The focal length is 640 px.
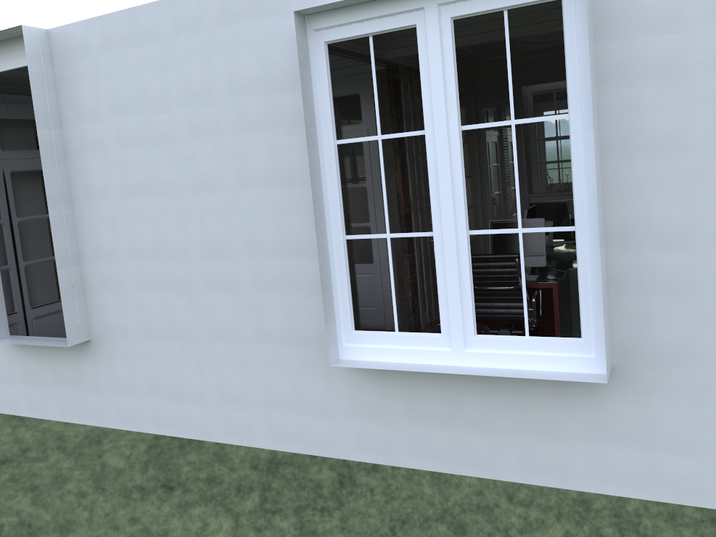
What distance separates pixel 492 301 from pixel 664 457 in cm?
214

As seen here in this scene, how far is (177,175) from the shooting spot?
4.30 m

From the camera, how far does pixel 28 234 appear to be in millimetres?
6671

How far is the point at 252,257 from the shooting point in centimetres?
415

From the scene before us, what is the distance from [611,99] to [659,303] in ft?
3.34

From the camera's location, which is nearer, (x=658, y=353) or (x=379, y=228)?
(x=658, y=353)

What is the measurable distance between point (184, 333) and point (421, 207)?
10.9 ft

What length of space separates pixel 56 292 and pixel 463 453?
5.10 meters

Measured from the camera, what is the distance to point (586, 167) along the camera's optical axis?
303cm

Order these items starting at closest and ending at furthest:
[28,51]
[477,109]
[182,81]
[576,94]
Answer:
[576,94]
[182,81]
[28,51]
[477,109]

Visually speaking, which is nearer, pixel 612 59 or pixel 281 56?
pixel 612 59

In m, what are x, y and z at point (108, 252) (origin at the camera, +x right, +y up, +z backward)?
(-1.83, 0.12, -4.71)

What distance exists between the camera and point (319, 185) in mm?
3647

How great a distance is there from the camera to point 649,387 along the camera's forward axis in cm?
323

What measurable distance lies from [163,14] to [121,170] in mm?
1118

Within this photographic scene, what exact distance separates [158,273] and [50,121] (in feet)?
4.52

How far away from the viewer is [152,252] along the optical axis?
452 cm

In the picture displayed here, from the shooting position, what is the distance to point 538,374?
326 centimetres

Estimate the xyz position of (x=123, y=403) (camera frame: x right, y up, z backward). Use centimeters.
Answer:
(-177, -102, -492)

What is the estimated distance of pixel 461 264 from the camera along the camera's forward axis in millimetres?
3411

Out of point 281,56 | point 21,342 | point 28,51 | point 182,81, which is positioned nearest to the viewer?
point 281,56

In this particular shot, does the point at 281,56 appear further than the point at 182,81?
No

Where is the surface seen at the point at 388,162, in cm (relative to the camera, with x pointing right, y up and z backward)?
(46, 161, -971)
